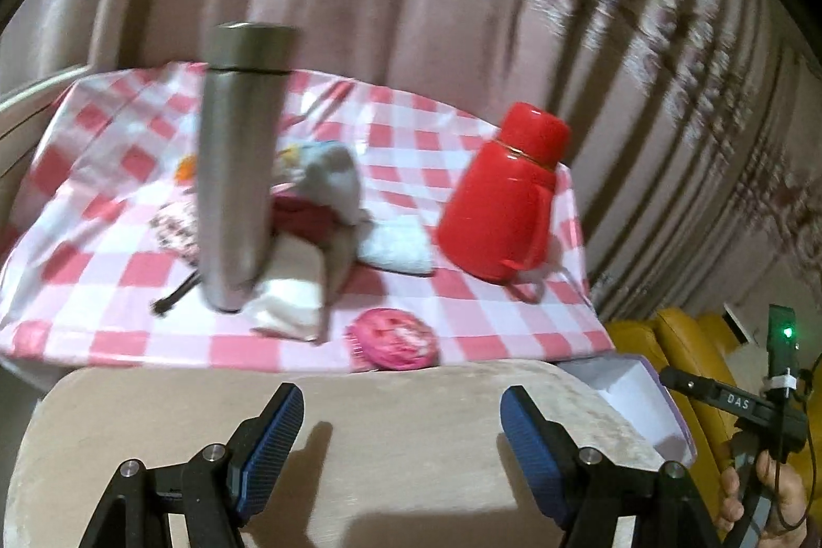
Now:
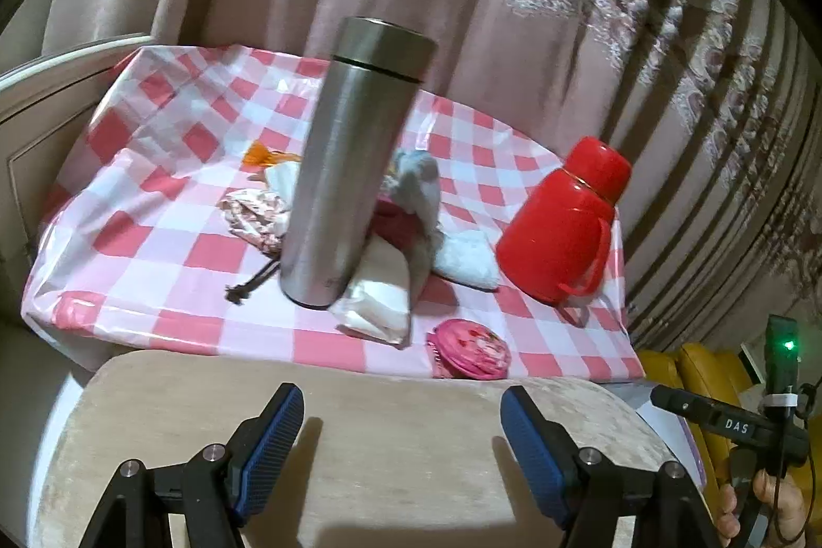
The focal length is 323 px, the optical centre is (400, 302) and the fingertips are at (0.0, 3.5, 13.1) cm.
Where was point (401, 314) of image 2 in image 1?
[311, 309]
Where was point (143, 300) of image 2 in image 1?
[83, 322]
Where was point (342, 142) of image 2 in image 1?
[224, 147]
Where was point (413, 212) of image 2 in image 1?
[326, 203]
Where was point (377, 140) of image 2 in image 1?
[256, 140]
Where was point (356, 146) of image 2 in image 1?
[233, 149]
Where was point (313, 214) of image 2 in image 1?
[214, 220]
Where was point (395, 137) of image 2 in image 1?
[274, 133]
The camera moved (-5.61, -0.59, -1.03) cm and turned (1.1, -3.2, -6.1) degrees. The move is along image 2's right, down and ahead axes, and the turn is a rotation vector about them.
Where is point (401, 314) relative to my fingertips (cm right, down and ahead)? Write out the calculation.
Match in image 1: (311, 309)
Lens distortion: small
Without the rotation = (311, 309) rotated by (-1.1, 3.2, 6.1) degrees = (330, 307)
Disparity in x = 330 - 401 = -71 px
Pixels from centre = 330 - 400 = -70 px
Depth = (focal length · move right - pixels from centre · move ahead) / disparity = (323 · (-5.61) - (-70) · (-1.03)) / (-71) = (-1812.03 - 72.1) / (-71) = -1884.13 / (-71) = 26.5 cm
Right of the camera = (x - centre x) · depth / focal length = (401 - 400) · 26.5 / 323 = 0.1 cm
Down from the camera = (y - centre y) · depth / focal length = (314 - 302) · 26.5 / 323 = 1.0 cm
From the fingertips = (right, down, depth) - fingertips = (0.1, 1.0, 26.5) - (0.0, 3.5, 13.1) = (0.1, -2.5, 13.4) cm
Between the fingers? no
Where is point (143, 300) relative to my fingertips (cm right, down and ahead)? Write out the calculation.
Match in image 1: (83, 322)
Lens distortion: too large to triangulate
Depth ≈ 20.2 cm
Right of the camera ≈ -21.1 cm
Down from the camera ≈ -0.2 cm
From the fingertips = (right, down, depth) - fingertips = (-21.1, -0.2, 20.2) - (0.0, 3.5, 13.1) = (-21.1, -3.7, 7.1) cm
Between the fingers? no
